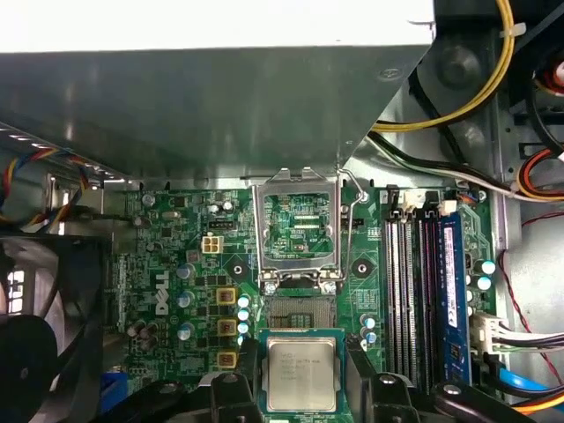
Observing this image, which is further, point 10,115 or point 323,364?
point 323,364

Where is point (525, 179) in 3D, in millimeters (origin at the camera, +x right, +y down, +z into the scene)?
(135, -20, 191)

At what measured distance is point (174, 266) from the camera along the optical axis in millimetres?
213

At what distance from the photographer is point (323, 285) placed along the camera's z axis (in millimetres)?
210

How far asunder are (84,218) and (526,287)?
10.56 inches

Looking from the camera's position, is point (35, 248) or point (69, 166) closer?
point (35, 248)

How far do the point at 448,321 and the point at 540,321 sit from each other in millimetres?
75

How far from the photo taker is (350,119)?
12.3 cm

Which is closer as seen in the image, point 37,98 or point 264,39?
point 264,39

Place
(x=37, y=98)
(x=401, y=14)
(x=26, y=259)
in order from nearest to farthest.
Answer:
1. (x=401, y=14)
2. (x=37, y=98)
3. (x=26, y=259)

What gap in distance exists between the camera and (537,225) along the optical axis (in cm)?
22.4

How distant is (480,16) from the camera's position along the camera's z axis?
0.717 ft

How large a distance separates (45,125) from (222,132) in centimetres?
6.3

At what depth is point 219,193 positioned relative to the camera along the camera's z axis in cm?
21.6

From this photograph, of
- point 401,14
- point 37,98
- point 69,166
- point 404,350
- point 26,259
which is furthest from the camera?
point 404,350

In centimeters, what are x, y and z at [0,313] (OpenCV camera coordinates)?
(-9.4, 3.2, 11.4)

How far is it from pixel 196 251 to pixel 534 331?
0.219 m

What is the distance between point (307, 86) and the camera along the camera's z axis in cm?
9.7

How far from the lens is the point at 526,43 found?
0.675 ft

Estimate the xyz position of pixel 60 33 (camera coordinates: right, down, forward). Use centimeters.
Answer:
(-5.0, -4.1, 7.7)

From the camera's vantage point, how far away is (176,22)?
0.252 feet

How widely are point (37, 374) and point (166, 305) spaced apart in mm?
93

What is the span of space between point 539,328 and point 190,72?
0.825ft
